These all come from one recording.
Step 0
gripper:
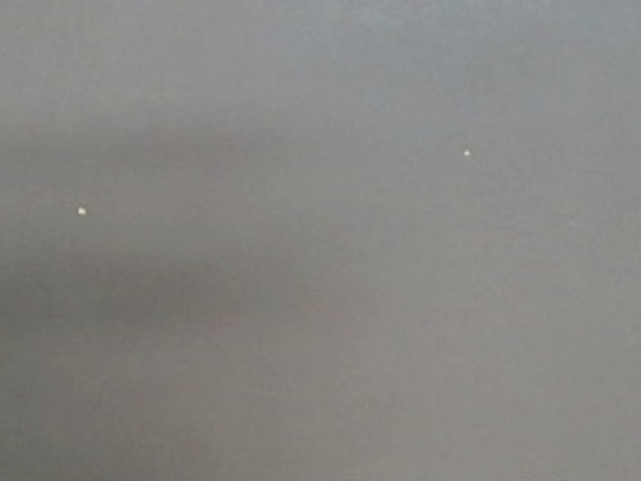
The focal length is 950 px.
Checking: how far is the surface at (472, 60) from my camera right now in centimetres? 58.2
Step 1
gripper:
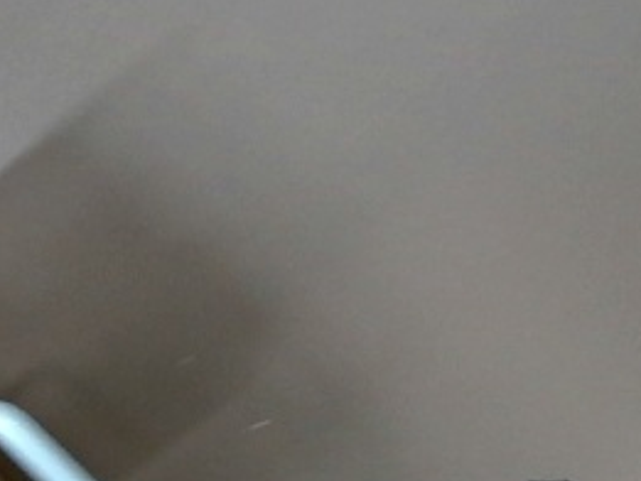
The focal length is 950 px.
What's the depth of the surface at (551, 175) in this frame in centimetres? 50.5
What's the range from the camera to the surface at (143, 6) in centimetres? 47.6
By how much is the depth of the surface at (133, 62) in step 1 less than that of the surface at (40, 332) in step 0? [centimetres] 14.1
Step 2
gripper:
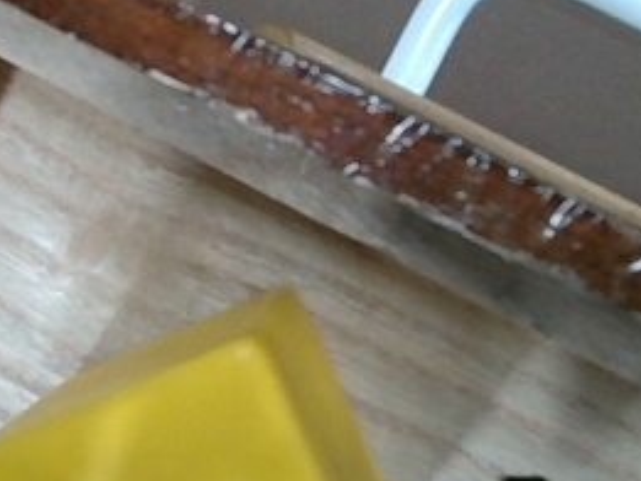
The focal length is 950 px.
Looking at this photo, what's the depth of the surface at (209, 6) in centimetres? 28.0
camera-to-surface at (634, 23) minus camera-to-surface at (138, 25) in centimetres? 3.5
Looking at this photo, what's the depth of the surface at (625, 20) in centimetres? 13.9
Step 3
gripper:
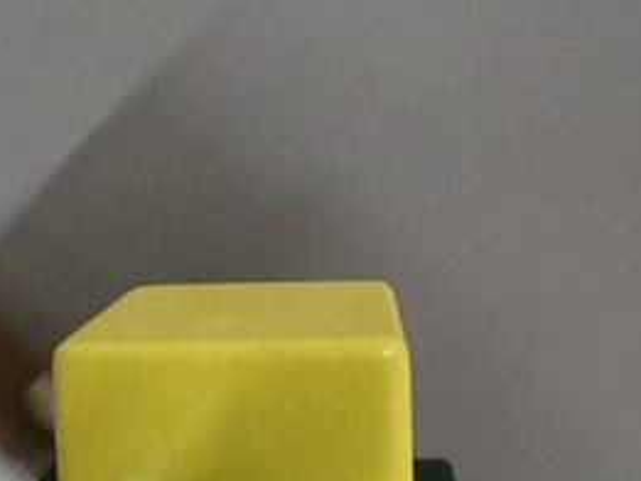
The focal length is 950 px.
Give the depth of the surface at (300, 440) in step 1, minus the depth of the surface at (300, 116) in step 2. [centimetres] 43.7
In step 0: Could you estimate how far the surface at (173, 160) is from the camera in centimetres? 59.6
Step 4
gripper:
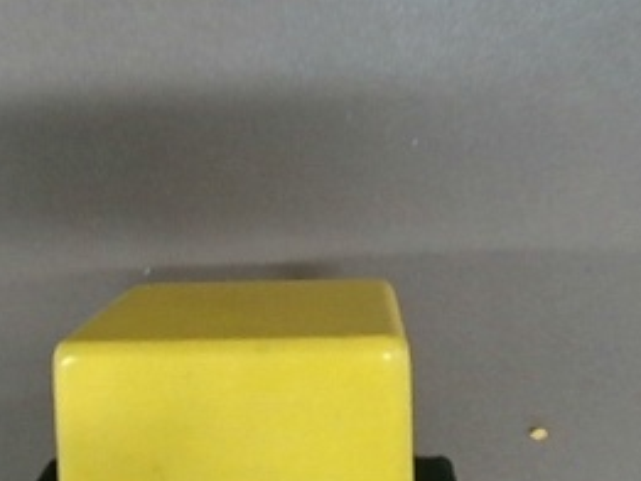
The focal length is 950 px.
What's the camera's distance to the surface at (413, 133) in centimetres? 20.1
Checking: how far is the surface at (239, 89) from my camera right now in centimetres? 19.9
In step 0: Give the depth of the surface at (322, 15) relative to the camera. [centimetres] 57.5
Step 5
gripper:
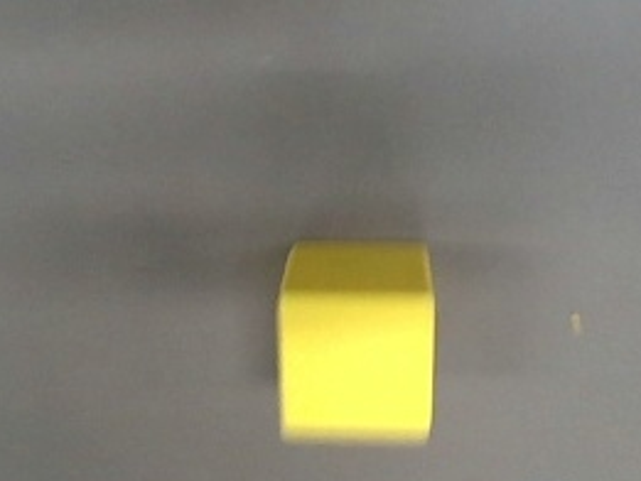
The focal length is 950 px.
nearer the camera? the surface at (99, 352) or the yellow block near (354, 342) yellow block near (354, 342)
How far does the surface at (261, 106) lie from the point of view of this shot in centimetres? 32.4
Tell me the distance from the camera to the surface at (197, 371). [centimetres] 36.2
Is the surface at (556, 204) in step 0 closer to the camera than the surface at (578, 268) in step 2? no
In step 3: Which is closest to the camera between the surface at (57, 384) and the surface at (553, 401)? surface at (57, 384)
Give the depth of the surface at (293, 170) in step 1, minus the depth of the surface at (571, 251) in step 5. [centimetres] 16.6
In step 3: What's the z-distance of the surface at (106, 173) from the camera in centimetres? 47.3
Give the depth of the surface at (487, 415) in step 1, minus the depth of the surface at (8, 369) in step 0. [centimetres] -9.0
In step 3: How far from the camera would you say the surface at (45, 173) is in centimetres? 47.0
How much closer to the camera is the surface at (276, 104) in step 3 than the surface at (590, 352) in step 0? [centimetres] 15.8
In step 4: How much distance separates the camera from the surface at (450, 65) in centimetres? 19.8
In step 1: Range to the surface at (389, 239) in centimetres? 51.2
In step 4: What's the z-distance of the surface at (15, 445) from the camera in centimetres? 21.5
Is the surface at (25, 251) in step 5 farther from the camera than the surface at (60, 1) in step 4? yes
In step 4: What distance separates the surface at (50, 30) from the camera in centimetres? 19.6
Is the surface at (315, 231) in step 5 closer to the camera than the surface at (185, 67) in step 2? no
